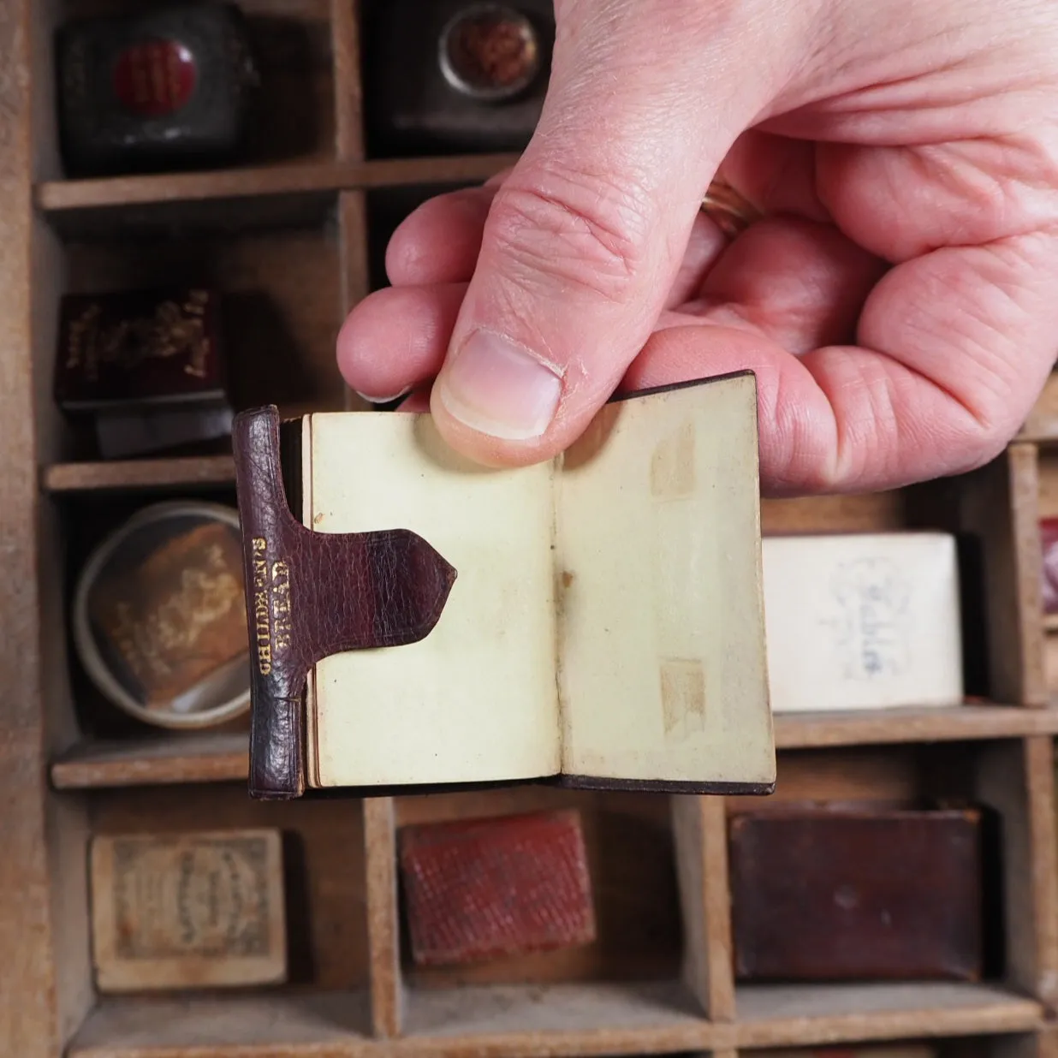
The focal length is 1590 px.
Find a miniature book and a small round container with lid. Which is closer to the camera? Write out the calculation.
Miniature book: pixel (508, 601), depth ≈ 20.9 cm
Small round container with lid: pixel (169, 615), depth ≈ 27.9 cm
Comparison: 20.9 < 27.9
Closer to the camera: miniature book
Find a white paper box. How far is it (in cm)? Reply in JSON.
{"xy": [862, 621], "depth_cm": 27.7}
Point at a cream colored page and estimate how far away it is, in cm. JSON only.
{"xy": [664, 592], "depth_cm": 20.2}
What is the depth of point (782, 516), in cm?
29.4
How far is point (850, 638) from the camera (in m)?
0.277
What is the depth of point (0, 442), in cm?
26.7
